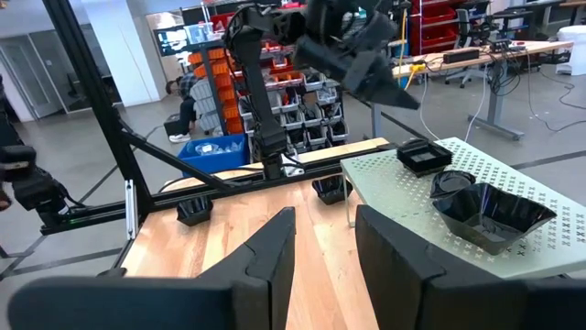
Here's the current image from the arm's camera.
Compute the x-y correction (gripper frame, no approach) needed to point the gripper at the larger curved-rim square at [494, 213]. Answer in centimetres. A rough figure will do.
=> The sideways and vertical offset from the gripper's axis to the larger curved-rim square at [494, 213] is 23 cm to the right and 12 cm down.
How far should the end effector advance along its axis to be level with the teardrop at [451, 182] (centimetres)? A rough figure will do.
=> The teardrop at [451, 182] is 27 cm ahead.
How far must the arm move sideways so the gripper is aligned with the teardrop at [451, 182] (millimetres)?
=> Roughly 204 mm to the right for the teardrop at [451, 182].
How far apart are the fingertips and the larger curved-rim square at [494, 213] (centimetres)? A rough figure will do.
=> roughly 33 cm
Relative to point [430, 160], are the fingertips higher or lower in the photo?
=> The fingertips are lower in the photo.
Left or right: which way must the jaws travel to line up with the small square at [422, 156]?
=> Pretty sure it's right.
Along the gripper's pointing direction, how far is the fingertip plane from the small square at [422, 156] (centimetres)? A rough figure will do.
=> Something like 34 cm.
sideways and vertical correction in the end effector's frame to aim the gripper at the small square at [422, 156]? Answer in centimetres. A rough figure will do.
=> The sideways and vertical offset from the gripper's axis to the small square at [422, 156] is 19 cm to the right and 9 cm down.
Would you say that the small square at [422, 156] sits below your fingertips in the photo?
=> No.
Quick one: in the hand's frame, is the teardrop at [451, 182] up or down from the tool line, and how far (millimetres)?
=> For the arm to point straight at the teardrop at [451, 182], its up/down shift in the tool frame is 105 mm down.
